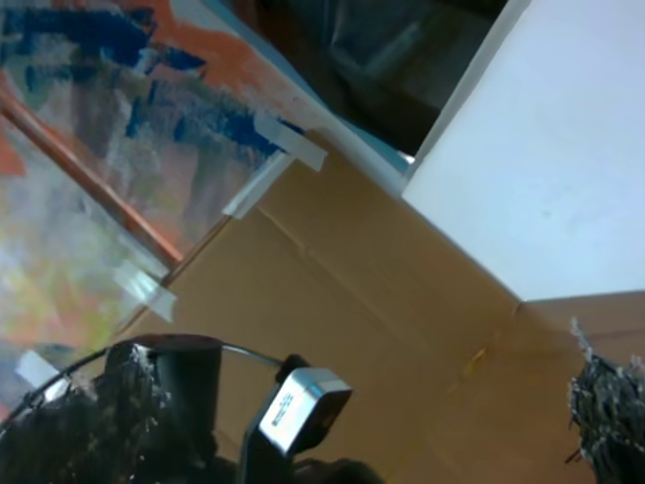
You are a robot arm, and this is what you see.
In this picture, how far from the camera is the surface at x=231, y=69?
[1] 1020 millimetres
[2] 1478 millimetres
1
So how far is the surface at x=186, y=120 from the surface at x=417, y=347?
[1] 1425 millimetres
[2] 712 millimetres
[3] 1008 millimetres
2
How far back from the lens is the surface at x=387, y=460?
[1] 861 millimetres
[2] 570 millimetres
1
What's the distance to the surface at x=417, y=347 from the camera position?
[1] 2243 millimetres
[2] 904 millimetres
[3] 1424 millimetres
2
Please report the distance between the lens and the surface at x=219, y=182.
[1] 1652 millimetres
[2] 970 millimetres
2
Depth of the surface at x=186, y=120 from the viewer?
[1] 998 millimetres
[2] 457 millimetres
1
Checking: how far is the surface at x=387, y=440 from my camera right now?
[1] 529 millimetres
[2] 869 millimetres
2
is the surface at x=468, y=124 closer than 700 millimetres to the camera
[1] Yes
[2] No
1
